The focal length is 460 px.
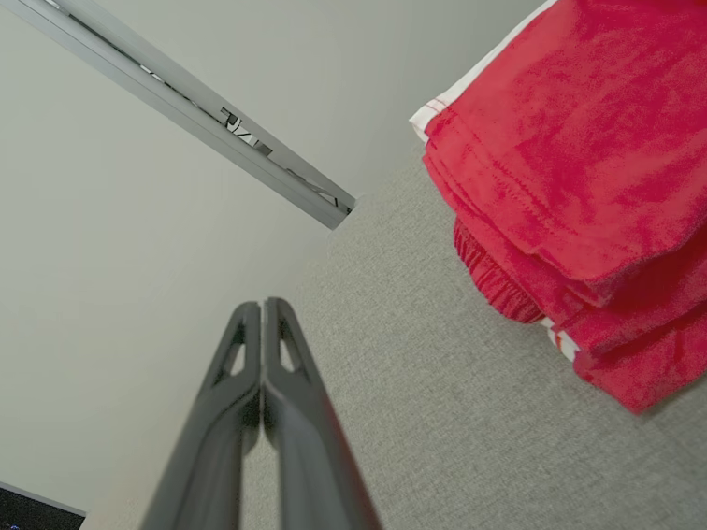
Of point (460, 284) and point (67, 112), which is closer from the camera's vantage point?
point (460, 284)

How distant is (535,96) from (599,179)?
46 mm

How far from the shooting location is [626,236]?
16.6cm

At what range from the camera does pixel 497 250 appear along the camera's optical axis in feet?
0.64

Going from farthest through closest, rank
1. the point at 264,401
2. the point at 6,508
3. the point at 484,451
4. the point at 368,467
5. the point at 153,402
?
the point at 6,508 → the point at 153,402 → the point at 368,467 → the point at 484,451 → the point at 264,401

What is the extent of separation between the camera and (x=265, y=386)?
8.1 cm

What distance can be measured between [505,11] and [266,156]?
1.266 ft

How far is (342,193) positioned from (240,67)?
0.26 m

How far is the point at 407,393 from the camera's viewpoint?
0.874 ft

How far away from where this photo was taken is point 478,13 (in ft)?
2.13

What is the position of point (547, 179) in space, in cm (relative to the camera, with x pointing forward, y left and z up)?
(19.4, -7.3, 3.3)

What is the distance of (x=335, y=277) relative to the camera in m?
0.41

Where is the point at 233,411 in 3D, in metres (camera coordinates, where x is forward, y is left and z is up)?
(0.075, 0.020, -0.024)

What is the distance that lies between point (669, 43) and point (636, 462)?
0.15 m

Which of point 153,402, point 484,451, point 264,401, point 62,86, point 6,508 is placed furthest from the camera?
point 6,508

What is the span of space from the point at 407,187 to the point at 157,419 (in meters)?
0.81

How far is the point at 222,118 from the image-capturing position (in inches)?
26.04

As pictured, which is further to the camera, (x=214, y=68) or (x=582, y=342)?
(x=214, y=68)

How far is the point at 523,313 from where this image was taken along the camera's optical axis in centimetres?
20.5

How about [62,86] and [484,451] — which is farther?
[62,86]

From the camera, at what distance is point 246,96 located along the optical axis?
65.4cm

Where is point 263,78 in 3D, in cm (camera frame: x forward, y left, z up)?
(64.5, 12.9, 27.1)

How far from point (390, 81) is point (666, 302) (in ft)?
1.91
